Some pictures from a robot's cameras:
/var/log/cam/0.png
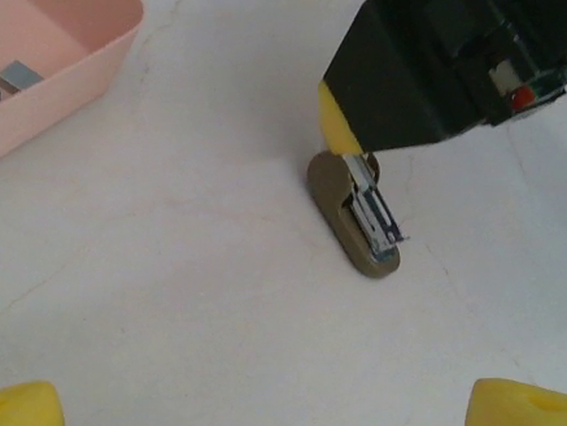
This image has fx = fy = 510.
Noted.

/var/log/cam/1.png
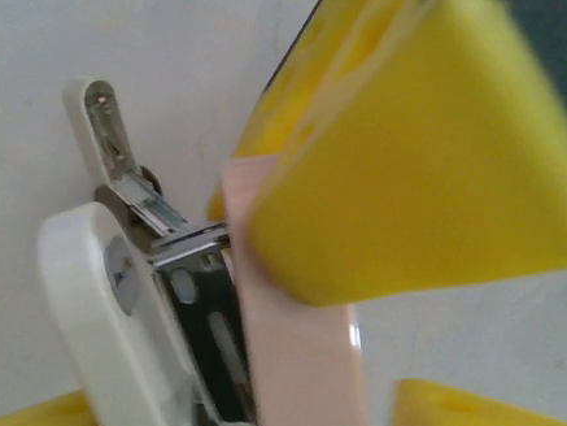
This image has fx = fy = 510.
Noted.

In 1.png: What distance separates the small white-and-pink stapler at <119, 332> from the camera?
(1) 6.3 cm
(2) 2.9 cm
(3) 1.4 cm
(1) 6.3 cm
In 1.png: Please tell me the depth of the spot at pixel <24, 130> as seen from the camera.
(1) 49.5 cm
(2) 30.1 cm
(2) 30.1 cm
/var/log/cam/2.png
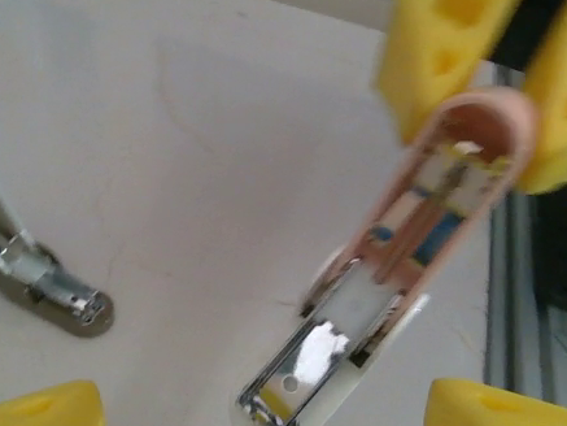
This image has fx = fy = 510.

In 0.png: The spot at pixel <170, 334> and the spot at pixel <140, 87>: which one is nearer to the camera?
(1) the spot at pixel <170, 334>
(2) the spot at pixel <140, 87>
(1) the spot at pixel <170, 334>
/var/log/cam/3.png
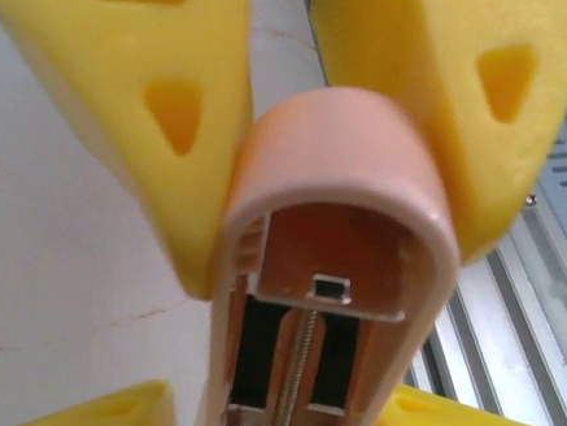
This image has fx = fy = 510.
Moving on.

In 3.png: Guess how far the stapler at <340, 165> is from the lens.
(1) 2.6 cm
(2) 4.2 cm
(2) 4.2 cm
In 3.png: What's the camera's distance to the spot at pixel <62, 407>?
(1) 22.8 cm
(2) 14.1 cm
(1) 22.8 cm
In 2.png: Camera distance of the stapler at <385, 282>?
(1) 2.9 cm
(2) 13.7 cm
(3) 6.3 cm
(2) 13.7 cm
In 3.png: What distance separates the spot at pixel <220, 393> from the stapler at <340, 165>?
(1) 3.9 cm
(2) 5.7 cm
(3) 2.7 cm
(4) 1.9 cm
(1) 3.9 cm
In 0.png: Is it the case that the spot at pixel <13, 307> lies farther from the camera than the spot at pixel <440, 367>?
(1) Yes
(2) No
(2) No
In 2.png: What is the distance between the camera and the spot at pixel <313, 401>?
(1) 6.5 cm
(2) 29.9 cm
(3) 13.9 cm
(3) 13.9 cm
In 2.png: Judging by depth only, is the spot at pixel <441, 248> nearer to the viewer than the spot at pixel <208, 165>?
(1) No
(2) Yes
(2) Yes
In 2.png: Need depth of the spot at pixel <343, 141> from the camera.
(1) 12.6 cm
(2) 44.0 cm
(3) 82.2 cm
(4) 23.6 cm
(2) 44.0 cm
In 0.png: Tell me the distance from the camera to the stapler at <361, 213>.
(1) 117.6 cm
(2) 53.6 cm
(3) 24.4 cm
(3) 24.4 cm
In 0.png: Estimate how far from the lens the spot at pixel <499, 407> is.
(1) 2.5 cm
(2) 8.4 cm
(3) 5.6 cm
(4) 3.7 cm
(2) 8.4 cm
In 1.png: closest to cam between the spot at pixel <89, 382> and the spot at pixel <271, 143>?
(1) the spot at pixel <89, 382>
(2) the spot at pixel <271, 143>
(1) the spot at pixel <89, 382>
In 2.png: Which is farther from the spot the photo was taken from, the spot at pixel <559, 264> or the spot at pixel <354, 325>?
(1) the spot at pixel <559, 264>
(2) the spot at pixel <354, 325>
(1) the spot at pixel <559, 264>
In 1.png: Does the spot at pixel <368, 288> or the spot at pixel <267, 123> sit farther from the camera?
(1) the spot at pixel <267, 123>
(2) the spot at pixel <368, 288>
(1) the spot at pixel <267, 123>
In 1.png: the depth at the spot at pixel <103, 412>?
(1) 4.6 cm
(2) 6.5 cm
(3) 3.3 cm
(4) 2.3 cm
(2) 6.5 cm
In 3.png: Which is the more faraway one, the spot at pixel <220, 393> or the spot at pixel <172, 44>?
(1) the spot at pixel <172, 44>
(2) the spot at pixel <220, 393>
(2) the spot at pixel <220, 393>
